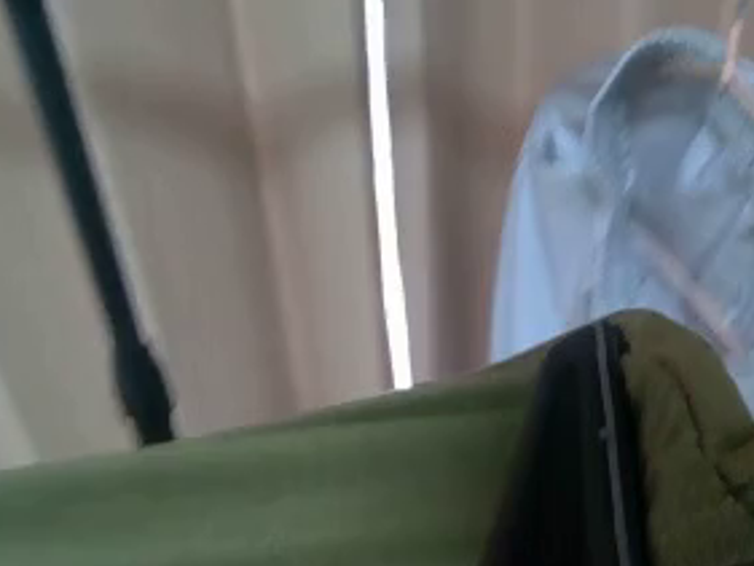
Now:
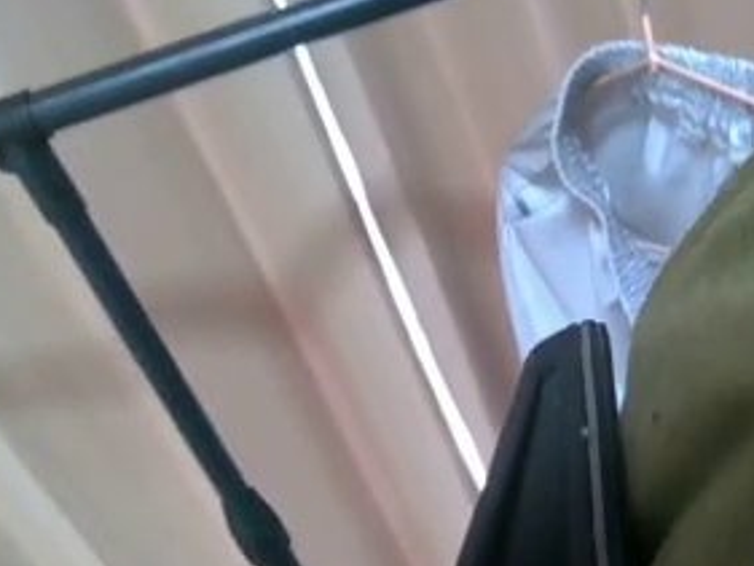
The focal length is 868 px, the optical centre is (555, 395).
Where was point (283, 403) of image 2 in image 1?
[229, 242]
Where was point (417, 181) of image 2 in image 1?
[442, 77]
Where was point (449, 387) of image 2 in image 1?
[405, 289]
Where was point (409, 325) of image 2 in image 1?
[384, 214]
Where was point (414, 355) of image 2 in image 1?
[380, 245]
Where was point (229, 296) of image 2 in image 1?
[206, 114]
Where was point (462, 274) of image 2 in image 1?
[458, 183]
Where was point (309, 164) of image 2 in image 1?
[335, 10]
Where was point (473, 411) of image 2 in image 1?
[421, 321]
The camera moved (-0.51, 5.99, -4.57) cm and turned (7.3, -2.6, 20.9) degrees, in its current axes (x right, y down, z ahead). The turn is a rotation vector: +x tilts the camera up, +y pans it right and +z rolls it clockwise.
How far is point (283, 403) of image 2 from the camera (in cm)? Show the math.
Same point in image 1: (229, 242)
Lens distortion: small
Corrected for the turn = (229, 242) rotated by (-7.3, 2.6, -20.9) degrees = (262, 469)
Parallax in y = 469 − 403 = 66 px
Pixels from centre = 469 − 395 = 74 px
Depth = (focal length × move down − pixels from centre × move ahead) ÷ parallax = (868 × 5.99 − 74 × (-4.57)) ÷ 66 = (5199.32 − (-338.18)) ÷ 66 = 5537.5 ÷ 66 = 83.9 cm
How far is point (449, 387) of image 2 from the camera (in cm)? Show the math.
Same point in image 1: (405, 289)
Lens distortion: small
Corrected for the turn = (405, 289) rotated by (-7.3, 2.6, -20.9) degrees = (437, 451)
Parallax in y = 451 − 387 = 64 px
Pixels from centre = 451 − 395 = 56 px
Depth = (focal length × move down − pixels from centre × move ahead) ÷ parallax = (868 × 5.99 − 56 × (-4.57)) ÷ 64 = (5199.32 − (-255.92)) ÷ 64 = 5455.24 ÷ 64 = 85.2 cm
